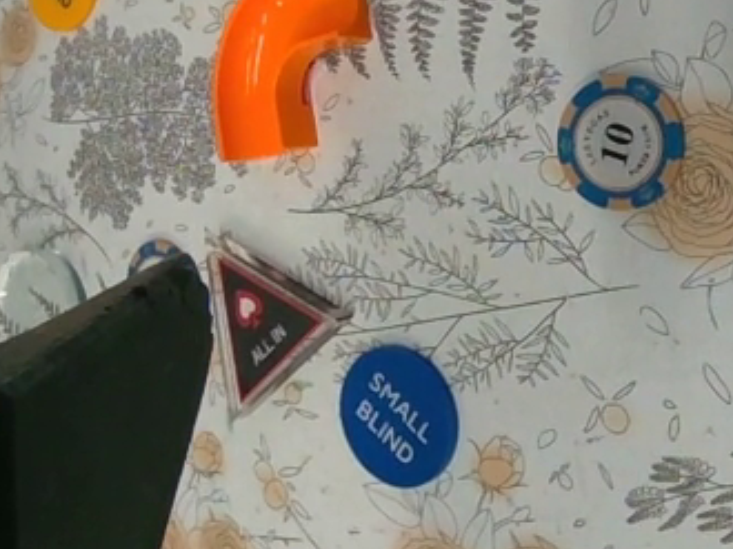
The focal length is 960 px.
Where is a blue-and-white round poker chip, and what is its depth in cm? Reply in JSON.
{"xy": [625, 134], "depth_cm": 28.3}
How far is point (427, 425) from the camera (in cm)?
32.6
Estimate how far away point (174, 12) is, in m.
0.386
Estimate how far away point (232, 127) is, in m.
0.343
